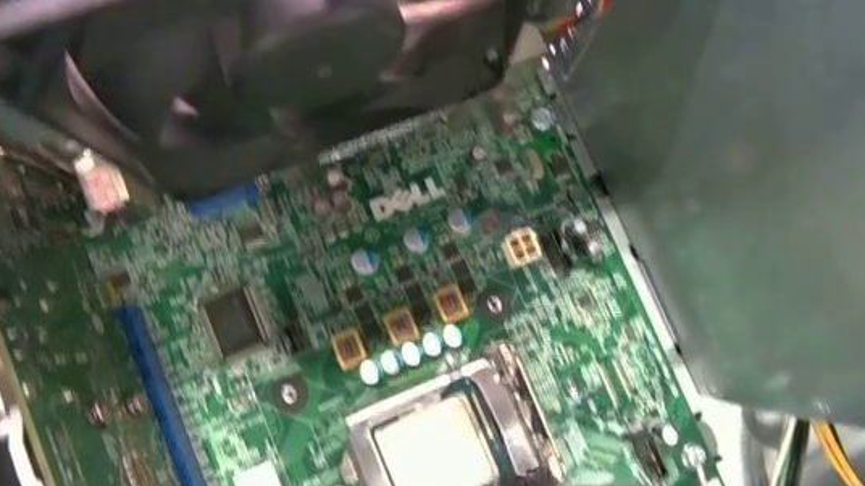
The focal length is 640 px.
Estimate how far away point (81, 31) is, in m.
0.095
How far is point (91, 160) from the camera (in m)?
0.193
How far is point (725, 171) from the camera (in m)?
0.165
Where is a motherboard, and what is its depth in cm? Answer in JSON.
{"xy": [288, 373], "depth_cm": 21.4}
